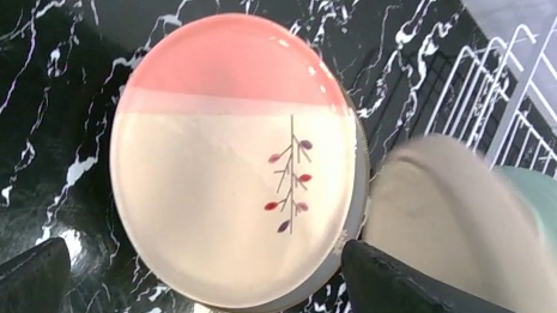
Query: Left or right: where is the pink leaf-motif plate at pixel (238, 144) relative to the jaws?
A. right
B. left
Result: A
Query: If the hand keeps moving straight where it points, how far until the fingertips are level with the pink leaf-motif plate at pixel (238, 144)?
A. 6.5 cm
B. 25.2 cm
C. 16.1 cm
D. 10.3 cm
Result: C
